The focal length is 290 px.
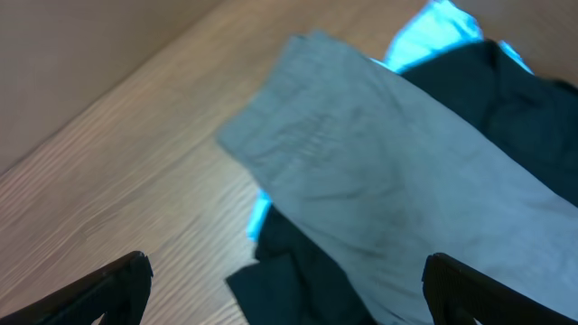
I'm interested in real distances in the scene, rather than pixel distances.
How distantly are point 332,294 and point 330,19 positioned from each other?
407 mm

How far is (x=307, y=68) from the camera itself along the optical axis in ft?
1.430

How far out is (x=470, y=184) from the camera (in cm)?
38.3

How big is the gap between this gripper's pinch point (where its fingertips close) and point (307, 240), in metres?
0.300

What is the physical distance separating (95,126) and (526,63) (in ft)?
2.183

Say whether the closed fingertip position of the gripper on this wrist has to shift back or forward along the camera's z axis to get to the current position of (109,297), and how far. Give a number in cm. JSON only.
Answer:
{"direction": "back", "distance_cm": 2.0}

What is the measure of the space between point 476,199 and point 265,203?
28.0cm

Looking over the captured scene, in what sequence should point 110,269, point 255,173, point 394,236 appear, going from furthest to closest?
1. point 255,173
2. point 394,236
3. point 110,269

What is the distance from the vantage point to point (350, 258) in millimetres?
371

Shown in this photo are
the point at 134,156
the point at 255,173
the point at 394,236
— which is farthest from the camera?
the point at 134,156

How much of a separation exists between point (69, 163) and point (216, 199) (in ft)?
0.807

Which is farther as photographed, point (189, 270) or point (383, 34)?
point (383, 34)

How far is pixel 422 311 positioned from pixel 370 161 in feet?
0.637

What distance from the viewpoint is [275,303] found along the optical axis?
0.381 meters

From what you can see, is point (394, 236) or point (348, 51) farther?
point (348, 51)

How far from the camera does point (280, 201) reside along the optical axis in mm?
397

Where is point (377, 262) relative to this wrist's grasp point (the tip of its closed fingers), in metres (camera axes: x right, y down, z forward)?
(0.115, 0.093, 0.274)

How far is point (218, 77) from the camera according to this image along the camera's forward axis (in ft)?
1.514

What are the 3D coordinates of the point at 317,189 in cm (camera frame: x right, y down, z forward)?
(4.2, 3.8, 39.7)

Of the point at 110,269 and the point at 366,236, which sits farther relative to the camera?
the point at 366,236

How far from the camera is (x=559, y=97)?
0.396 m

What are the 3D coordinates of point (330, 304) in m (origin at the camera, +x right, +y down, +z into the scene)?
(0.056, 0.185, 0.375)

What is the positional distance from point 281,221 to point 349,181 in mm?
107

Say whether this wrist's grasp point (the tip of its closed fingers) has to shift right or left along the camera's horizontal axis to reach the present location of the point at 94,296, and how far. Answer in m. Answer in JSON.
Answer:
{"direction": "left", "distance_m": 0.045}

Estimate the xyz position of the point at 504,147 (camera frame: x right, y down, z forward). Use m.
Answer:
(0.293, -0.018, 0.390)

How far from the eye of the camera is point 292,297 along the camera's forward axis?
37.7cm

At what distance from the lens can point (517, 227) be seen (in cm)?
37.6
